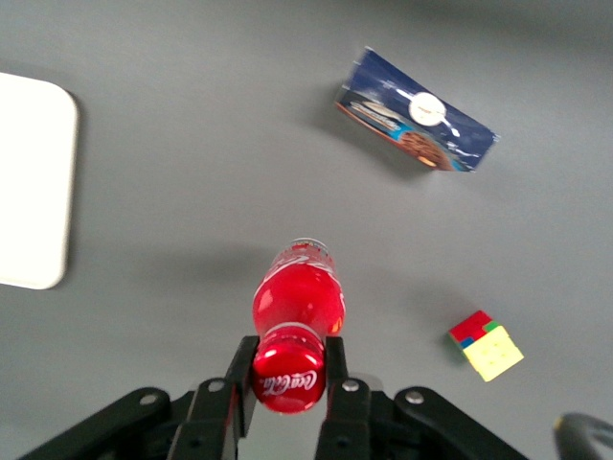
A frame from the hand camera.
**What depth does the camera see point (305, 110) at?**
approx. 46.8 cm

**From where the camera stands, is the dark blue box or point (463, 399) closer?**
the dark blue box

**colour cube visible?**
yes

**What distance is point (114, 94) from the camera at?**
approx. 46.1 cm

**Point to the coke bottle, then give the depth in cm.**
(298, 305), 17.8 cm

